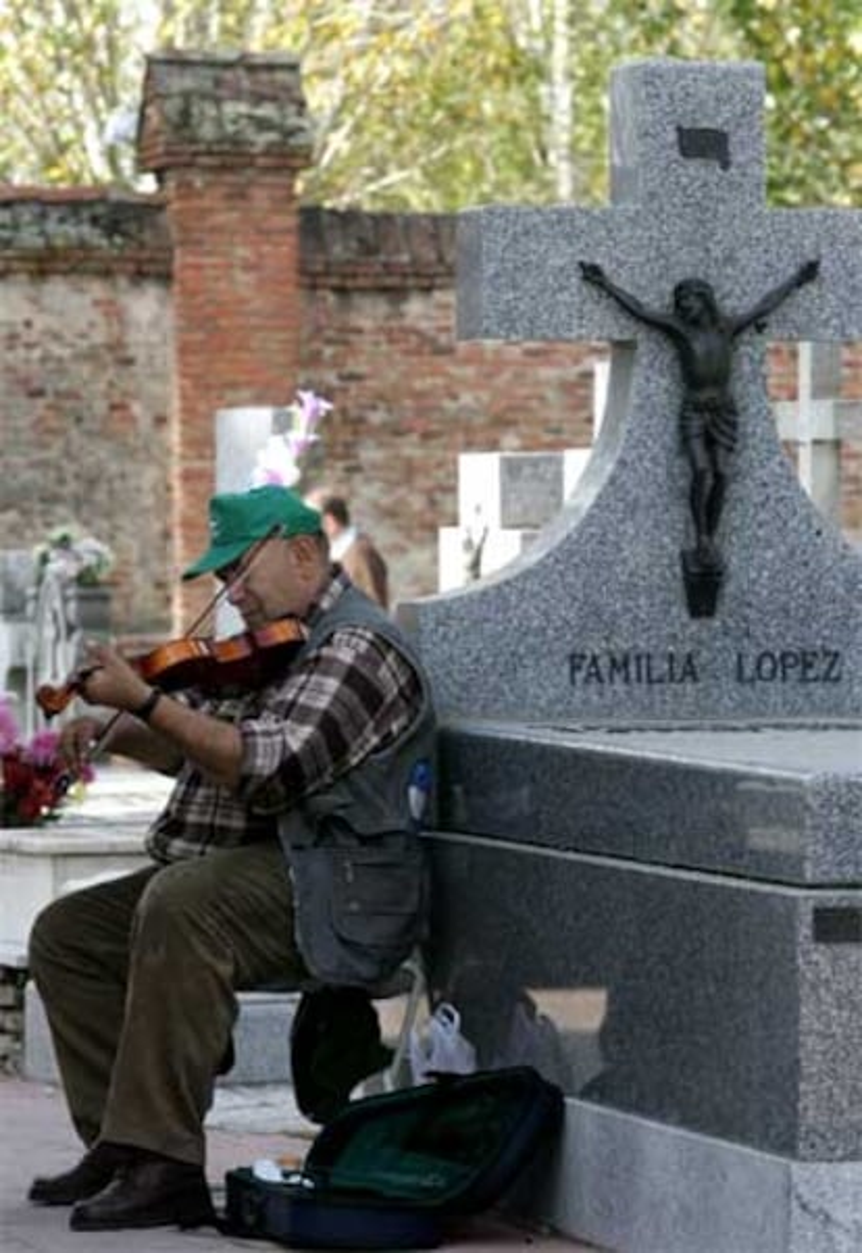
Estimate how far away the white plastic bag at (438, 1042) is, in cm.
961.7
